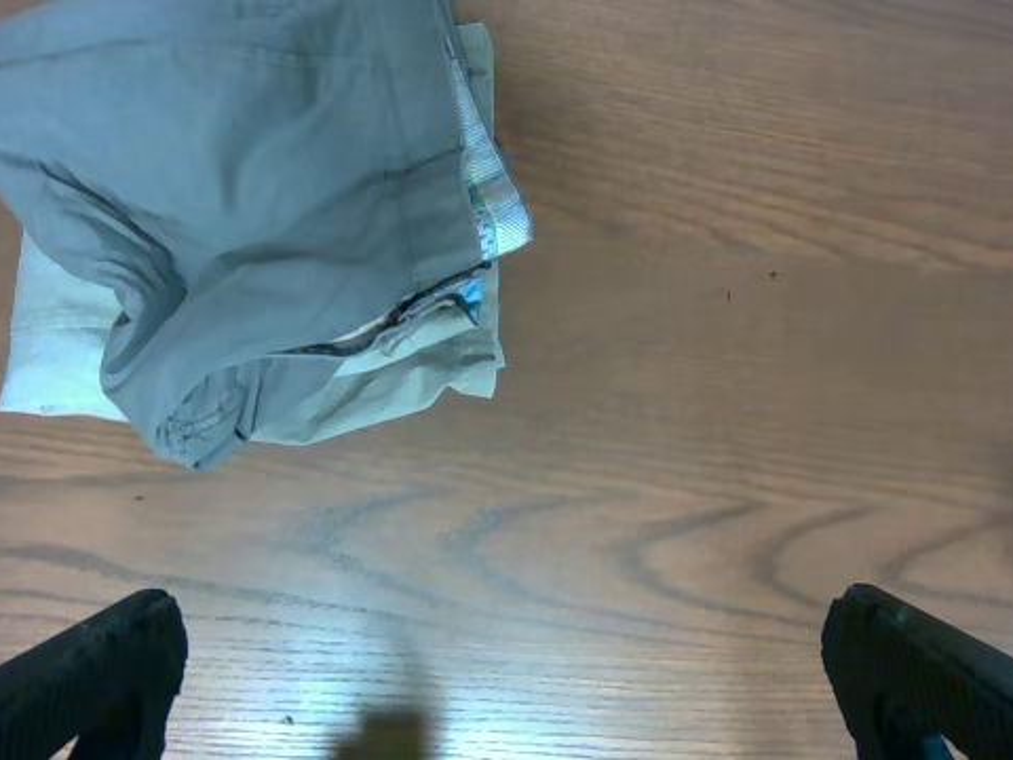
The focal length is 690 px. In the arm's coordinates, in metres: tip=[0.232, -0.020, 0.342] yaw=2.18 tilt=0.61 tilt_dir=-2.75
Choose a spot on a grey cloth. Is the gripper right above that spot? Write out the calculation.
Grey cloth: pixel (214, 138)
Where the gripper would land: (421, 506)
Error right in the image ≈ -0.125 m
Error up in the image ≈ 0.207 m
Image right, in the arm's axes = (cos(yaw), sin(yaw)) = (cos(2.18), sin(2.18)) = (-0.572, 0.820)
Image up, in the arm's axes = (-sin(yaw), cos(yaw)) = (-0.820, -0.572)
Move = error right · image right + error up · image up = -0.125 · (-0.572, 0.820) + 0.207 · (-0.820, -0.572) = (-0.098, -0.221) m
New position = tip + move = (0.232, -0.020) + (-0.098, -0.221) = (0.134, -0.241) m
Distance to move = √((-0.098)² + (-0.221)²) = 0.242 m
Lined up (within 0.02 m)? 0.242 ≥ 0.02, so no
